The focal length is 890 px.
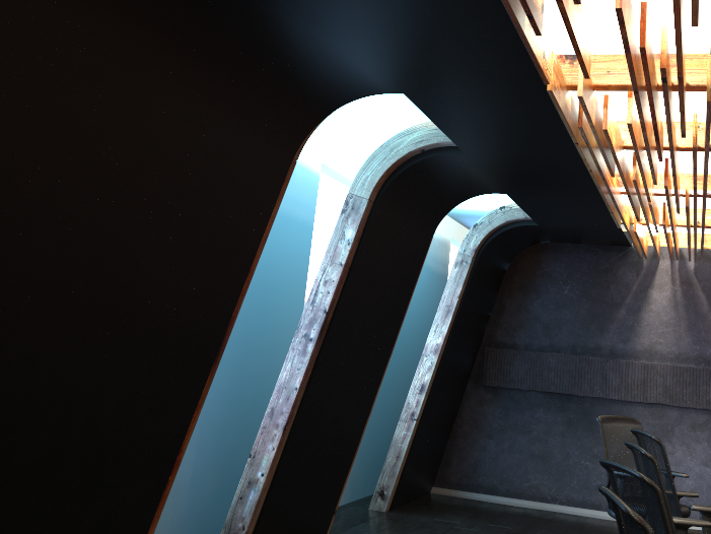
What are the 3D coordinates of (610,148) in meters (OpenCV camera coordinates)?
(1.55, -0.71, 5.29)

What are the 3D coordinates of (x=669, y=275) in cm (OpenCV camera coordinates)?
(370, 11, 1041)

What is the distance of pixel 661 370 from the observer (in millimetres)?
10323

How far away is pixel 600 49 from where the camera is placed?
539cm

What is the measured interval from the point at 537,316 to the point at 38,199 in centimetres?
818

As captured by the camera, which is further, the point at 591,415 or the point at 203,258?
the point at 591,415

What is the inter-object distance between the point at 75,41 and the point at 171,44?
0.53 metres

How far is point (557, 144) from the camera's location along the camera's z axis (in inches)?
230

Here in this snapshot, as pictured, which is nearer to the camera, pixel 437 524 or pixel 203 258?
pixel 203 258

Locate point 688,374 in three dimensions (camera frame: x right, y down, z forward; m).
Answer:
(3.78, 1.21, 10.22)

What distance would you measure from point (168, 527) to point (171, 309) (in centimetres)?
258

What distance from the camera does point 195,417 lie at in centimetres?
533

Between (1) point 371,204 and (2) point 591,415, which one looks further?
(2) point 591,415

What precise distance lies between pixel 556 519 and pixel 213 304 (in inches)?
252

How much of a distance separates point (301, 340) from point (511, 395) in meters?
5.00

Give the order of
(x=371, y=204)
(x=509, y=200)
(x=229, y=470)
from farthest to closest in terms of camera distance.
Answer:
(x=509, y=200)
(x=229, y=470)
(x=371, y=204)

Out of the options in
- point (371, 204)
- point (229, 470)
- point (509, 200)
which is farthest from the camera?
point (509, 200)

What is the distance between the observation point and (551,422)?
10726 mm

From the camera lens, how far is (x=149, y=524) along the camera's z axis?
17.2 feet

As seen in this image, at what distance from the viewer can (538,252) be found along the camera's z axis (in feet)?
36.1

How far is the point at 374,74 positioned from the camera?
473 centimetres

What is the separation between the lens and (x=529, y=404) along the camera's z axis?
1084cm

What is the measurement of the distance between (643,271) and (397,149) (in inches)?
204
